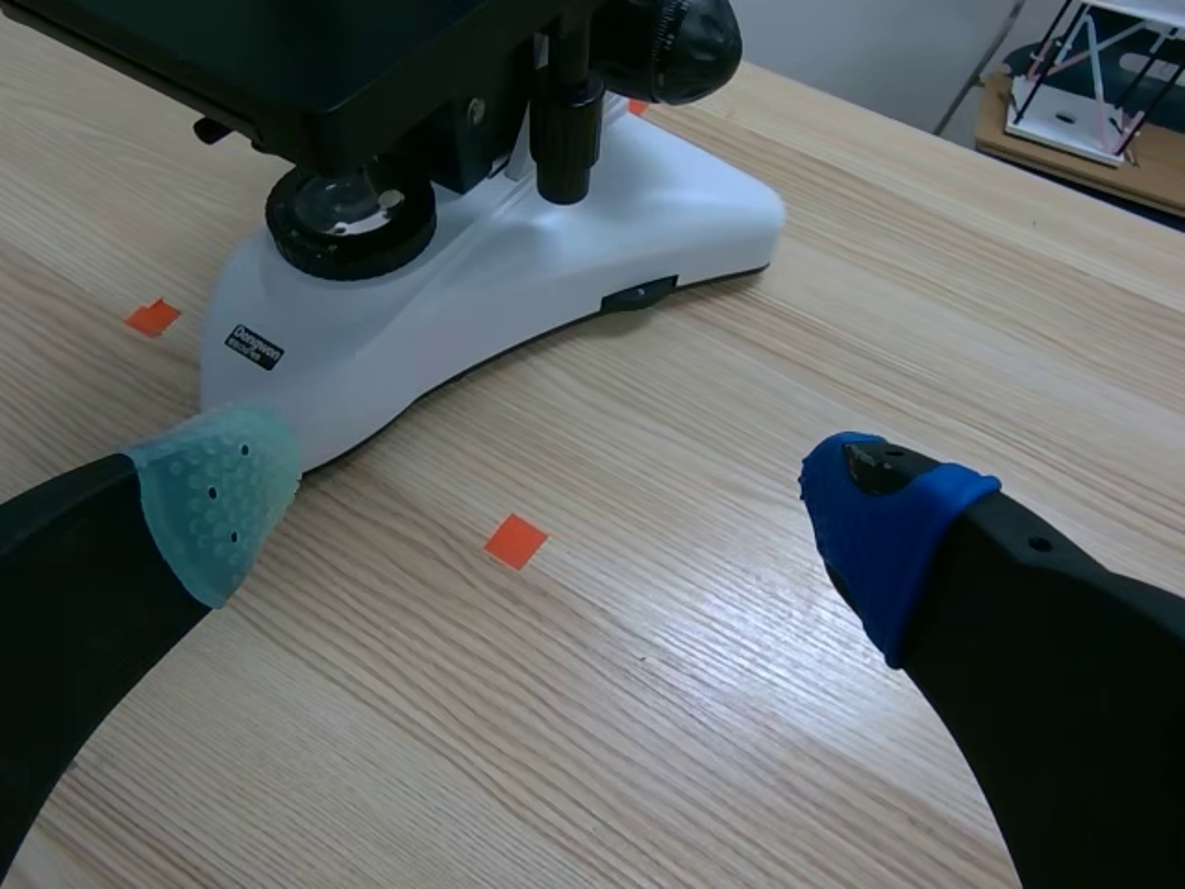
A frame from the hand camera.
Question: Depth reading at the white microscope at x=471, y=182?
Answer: 293 millimetres.

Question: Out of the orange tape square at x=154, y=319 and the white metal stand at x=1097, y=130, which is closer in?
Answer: The orange tape square.

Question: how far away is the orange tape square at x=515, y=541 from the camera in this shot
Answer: 304 millimetres.

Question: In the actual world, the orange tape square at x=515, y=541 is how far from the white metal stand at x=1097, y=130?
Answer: 1073 millimetres.

